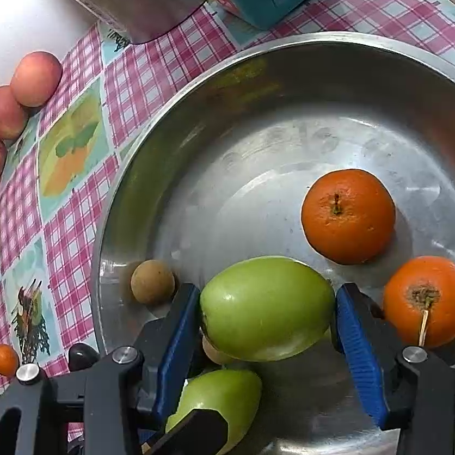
the tangerine @ (346, 213) width (inches) = 1.5
distance from camera to the bowl (inches) = 7.6
